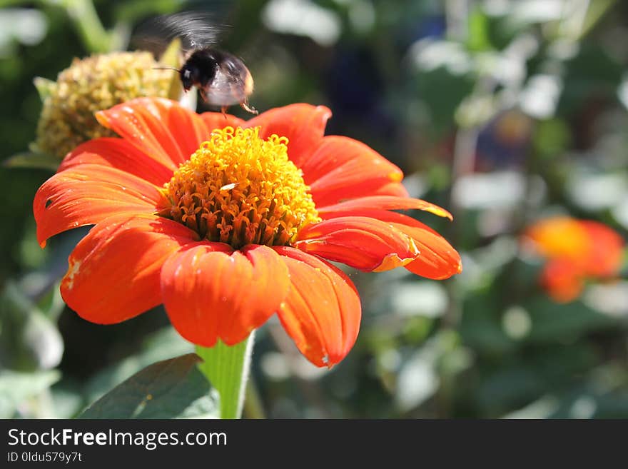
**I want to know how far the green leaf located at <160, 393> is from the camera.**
18.3 centimetres

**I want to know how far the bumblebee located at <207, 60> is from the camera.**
19.8 centimetres

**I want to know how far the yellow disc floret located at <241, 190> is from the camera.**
19.7 centimetres

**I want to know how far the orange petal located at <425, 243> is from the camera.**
19.3 centimetres

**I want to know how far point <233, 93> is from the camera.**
19.7 centimetres

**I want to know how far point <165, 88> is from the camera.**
21.9 centimetres

